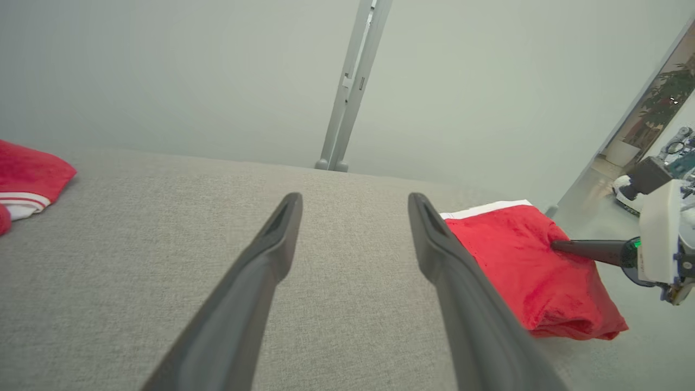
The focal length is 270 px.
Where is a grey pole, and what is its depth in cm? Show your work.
Position in the image: (352, 87)
Opposite edges: (340, 80), (366, 87)
Apparent size = √((366 − 340)² + (87 − 80)²) = 27 px
Physical size ≈ 7.6 cm
Distance = focal length × physical size ÷ apparent size = 270 × 7.6 ÷ 27 = 76.0 cm
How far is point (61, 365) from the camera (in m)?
0.154
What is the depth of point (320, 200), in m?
0.387
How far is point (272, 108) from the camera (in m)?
0.692
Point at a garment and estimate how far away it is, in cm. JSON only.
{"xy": [535, 271], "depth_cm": 30.0}
